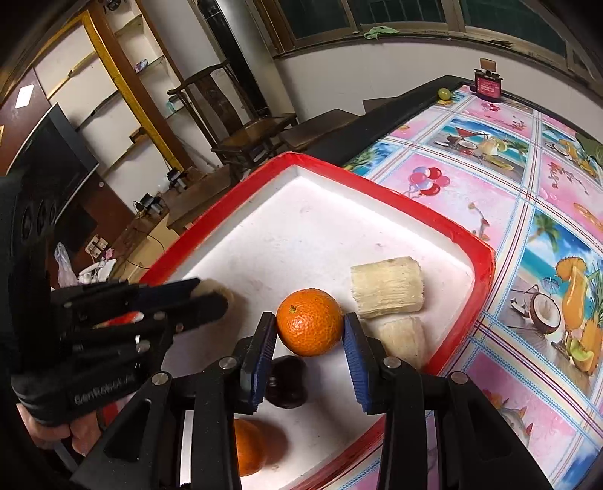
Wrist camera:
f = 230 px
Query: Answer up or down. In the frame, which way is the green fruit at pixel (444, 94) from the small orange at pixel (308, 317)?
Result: up
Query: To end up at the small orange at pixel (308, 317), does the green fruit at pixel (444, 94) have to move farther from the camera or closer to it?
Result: closer
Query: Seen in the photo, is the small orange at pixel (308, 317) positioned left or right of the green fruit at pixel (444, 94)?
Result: left
